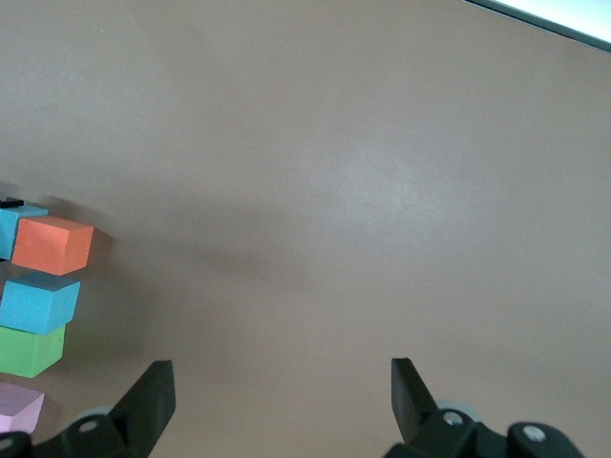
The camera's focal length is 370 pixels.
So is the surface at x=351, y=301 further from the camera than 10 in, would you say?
Yes

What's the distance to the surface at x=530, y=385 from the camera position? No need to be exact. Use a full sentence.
The camera sees the surface at x=530, y=385 at a depth of 55 cm.

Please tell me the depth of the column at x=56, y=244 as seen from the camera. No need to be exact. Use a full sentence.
The distance between the lens and the column at x=56, y=244 is 45 cm.

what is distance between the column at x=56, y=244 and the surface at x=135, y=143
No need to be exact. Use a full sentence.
Measured in 3D, the distance from the column at x=56, y=244 to the surface at x=135, y=143 is 16 cm.

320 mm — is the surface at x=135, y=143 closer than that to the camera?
No

